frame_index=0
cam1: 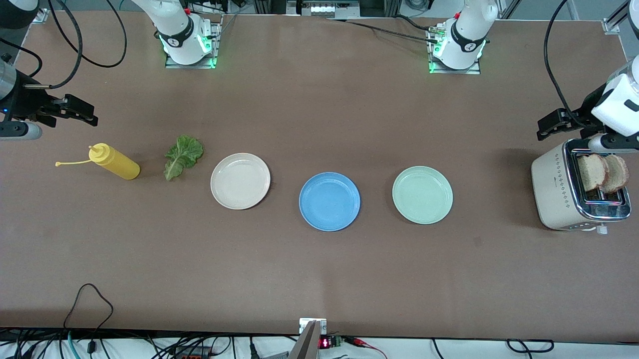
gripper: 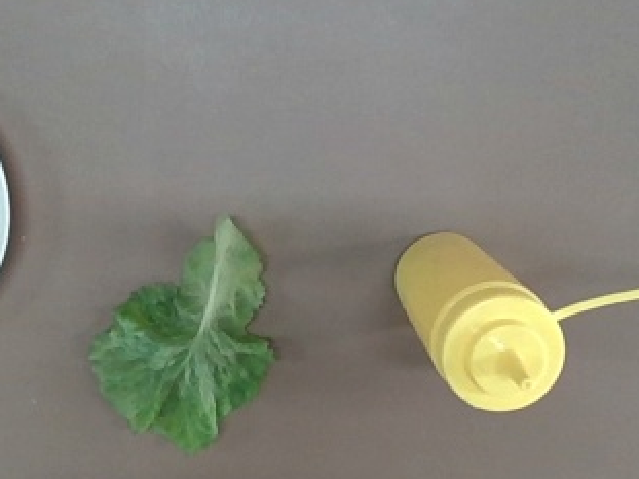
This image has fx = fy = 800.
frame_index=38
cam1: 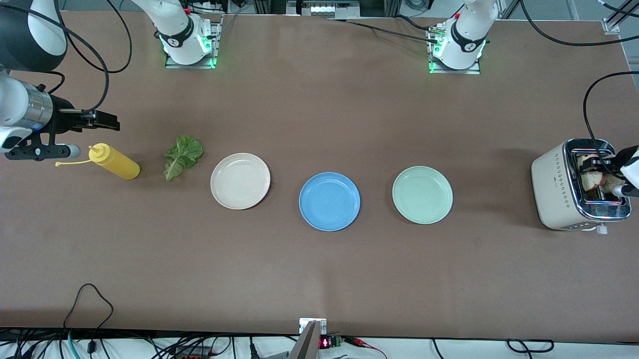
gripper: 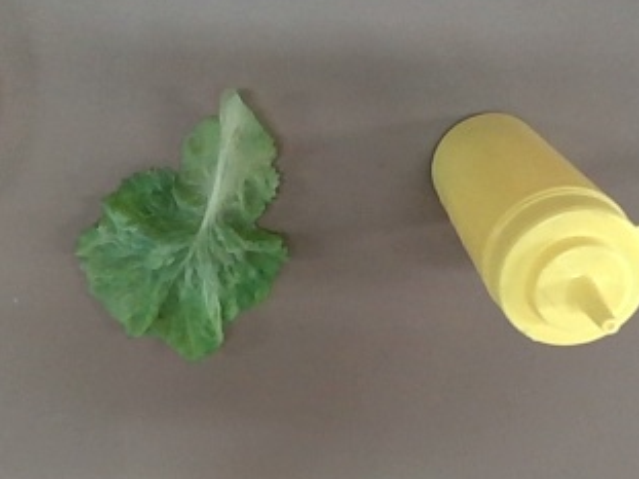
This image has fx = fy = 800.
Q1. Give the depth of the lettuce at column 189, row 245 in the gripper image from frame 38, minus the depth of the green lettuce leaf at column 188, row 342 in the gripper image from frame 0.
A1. -2.9 inches

